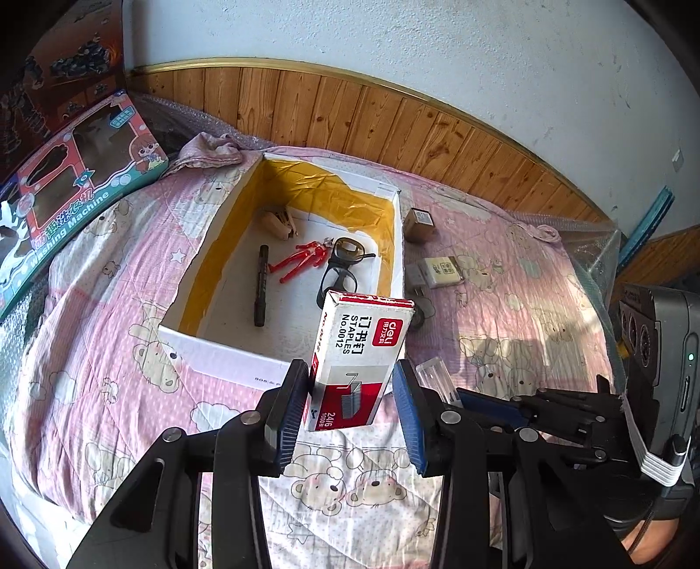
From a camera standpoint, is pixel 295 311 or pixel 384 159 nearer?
pixel 295 311

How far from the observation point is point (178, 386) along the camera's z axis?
271mm

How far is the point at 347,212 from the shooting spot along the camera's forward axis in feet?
1.47

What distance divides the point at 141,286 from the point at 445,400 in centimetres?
42.1

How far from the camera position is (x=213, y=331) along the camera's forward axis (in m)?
0.32

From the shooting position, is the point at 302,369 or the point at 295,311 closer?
the point at 302,369

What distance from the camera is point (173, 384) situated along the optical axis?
0.887 ft

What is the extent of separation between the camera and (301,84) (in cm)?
44.5

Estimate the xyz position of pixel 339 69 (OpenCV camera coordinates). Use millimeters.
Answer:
(-23, -481, 420)

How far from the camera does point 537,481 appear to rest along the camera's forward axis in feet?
0.15

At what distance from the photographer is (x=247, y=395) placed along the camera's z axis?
294 mm

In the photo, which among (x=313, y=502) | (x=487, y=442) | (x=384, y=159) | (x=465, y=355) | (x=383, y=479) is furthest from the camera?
(x=384, y=159)

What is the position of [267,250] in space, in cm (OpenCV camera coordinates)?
(-12.9, -7.2, 40.1)

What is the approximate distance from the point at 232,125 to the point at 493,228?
29.10 inches

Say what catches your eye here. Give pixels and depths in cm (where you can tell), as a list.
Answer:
- white cardboard container (219, 345)
- red-and-white cardboard staple box (361, 355): 11.1 cm

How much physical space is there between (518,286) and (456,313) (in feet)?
0.78

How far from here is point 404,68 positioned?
412 mm
